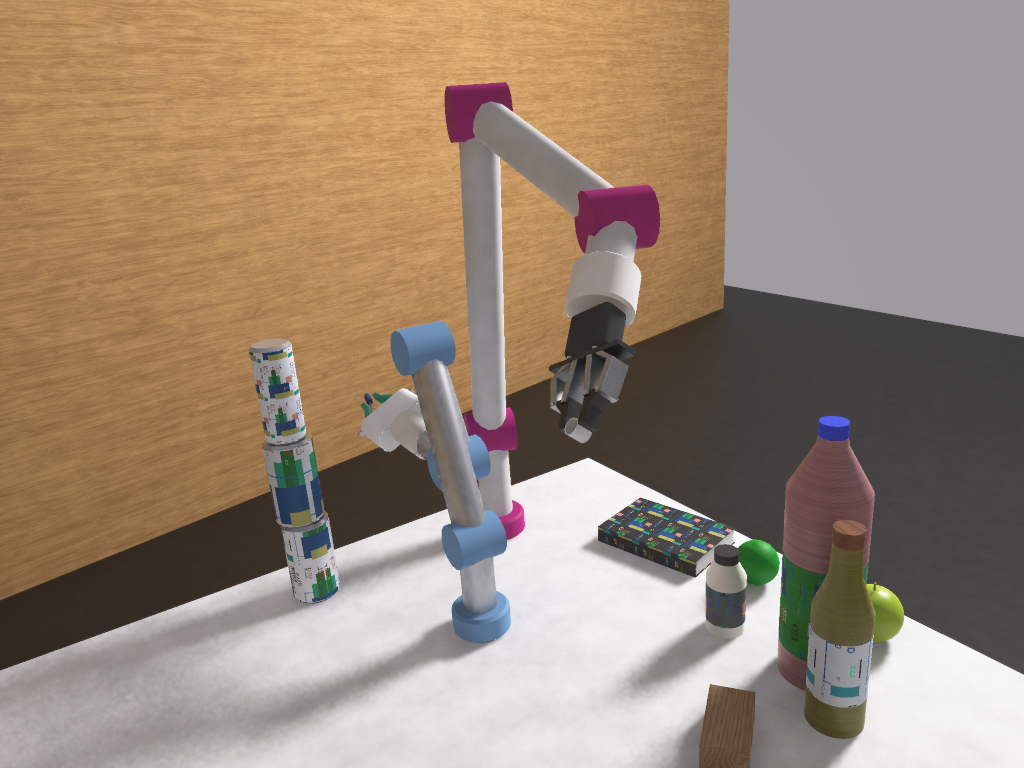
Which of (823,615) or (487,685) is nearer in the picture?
(823,615)

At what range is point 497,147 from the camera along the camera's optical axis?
2.952 ft

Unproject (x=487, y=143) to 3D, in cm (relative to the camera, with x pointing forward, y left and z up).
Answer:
(91.4, 2.9, 28.4)

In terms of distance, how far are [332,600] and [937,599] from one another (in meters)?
2.112

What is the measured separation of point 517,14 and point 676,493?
8.515 feet

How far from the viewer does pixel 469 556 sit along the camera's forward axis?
94.4 cm

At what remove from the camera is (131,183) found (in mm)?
2862

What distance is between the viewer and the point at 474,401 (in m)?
1.155

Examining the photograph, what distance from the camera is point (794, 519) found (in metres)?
0.820

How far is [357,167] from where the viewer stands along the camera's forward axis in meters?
3.521

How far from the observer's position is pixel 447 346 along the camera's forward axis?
0.962 meters

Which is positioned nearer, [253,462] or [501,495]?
[501,495]

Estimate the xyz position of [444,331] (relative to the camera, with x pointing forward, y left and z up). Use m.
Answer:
(0.964, 0.084, 0.066)

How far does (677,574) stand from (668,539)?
2.33 inches

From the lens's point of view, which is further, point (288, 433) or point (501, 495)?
point (501, 495)

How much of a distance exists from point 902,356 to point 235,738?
466.9 cm

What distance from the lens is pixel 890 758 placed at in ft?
2.535
